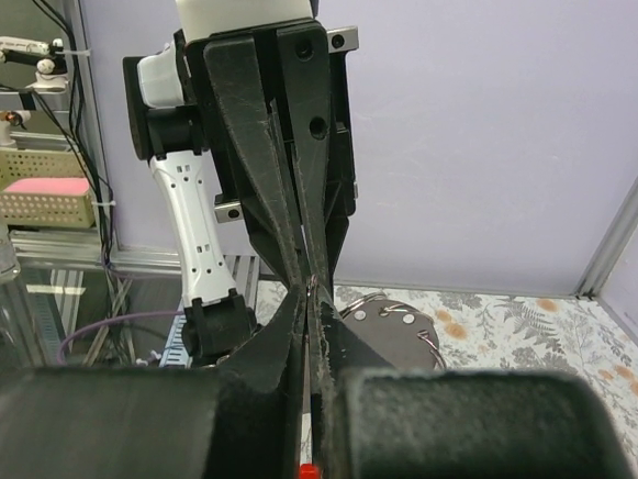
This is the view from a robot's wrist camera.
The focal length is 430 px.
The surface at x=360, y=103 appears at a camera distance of 73.4 cm.
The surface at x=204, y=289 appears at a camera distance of 52.9 cm.
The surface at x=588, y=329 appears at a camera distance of 82.1 cm.
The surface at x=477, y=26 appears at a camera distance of 67.7 cm.
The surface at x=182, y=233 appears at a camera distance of 52.7 cm.
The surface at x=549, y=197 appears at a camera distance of 84.6 cm.
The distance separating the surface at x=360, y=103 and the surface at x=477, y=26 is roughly 21.4 cm.
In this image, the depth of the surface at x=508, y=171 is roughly 81.3 cm.
